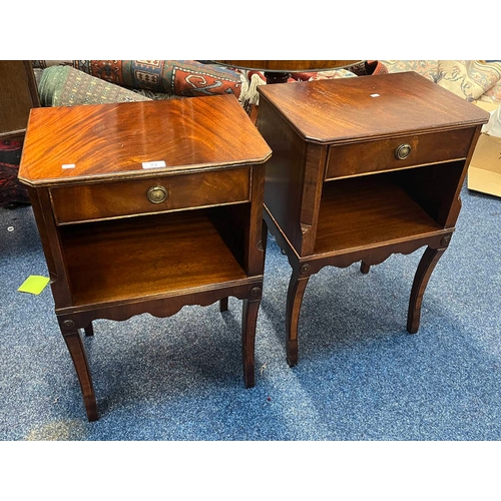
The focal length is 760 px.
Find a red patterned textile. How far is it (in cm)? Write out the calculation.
Position in the image: (165, 76)
Opposite edges: (73, 64), (239, 84)
Span in the image = sqrt((239 - 73)^2 + (84 - 64)^2) = 167 px
True span ≈ 46.6 cm
Distance = focal length * true span / span in the image = 760 * 46.6 / 167 = 212.1 cm
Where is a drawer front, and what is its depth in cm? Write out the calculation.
Position in the image: (148, 195)
Opposite edges: (52, 205), (248, 183)
Span in the image = sqrt((248 - 52)^2 + (205 - 183)^2) = 197 px
True span ≈ 33.5 cm
Distance = focal length * true span / span in the image = 760 * 33.5 / 197 = 129.2 cm
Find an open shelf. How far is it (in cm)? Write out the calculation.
Position in the image: (147, 256)
Opposite edges: (67, 262), (229, 249)
Span in the image = sqrt((229 - 67)^2 + (262 - 249)^2) = 163 px
True span ≈ 31.7 cm
Distance = focal length * true span / span in the image = 760 * 31.7 / 163 = 147.8 cm
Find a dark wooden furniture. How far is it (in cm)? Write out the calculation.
Position in the image: (146, 212)
Opposite edges: (95, 417), (134, 104)
Span in the image = sqrt((134 - 95)^2 + (417 - 104)^2) = 315 px
True span ≈ 57.5 cm
Distance = focal length * true span / span in the image = 760 * 57.5 / 315 = 138.7 cm
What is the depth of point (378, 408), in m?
1.637
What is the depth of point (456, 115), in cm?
146.7
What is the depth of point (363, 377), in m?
1.707
